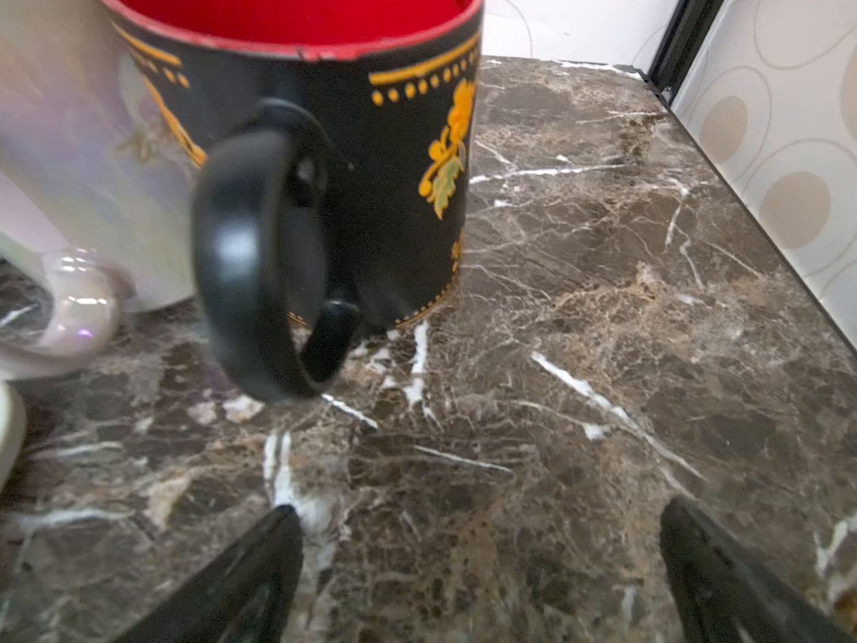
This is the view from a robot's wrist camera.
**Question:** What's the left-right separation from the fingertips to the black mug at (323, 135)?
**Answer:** Left: 0.038 metres.

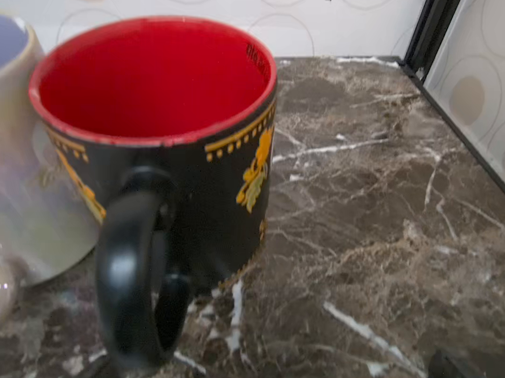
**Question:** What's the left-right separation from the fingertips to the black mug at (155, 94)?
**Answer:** Left: 0.068 metres.

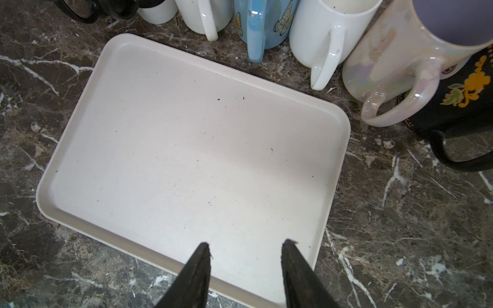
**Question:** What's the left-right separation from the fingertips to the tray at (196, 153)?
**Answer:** Left: 0.070 metres.

